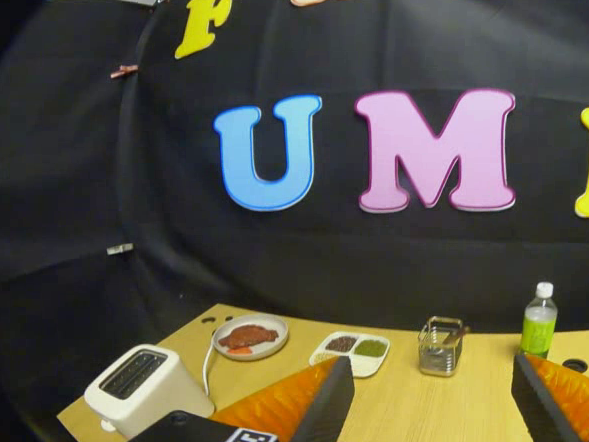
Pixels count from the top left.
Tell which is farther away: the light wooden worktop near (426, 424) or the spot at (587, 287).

When the light wooden worktop near (426, 424) and the spot at (587, 287) are compared by camera distance, the farther is the spot at (587, 287).

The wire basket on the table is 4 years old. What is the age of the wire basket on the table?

The wire basket is 4 years old.

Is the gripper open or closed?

The gripper is open.

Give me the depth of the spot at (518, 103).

The spot at (518, 103) appears at a camera distance of 55.7 cm.

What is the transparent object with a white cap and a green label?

A plastic bottle.

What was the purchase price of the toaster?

The purchase price of the toaster cannot be determined from the photo.

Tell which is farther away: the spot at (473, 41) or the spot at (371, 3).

Between the spot at (371, 3) and the spot at (473, 41), the one that lies farther from the camera is the spot at (371, 3).

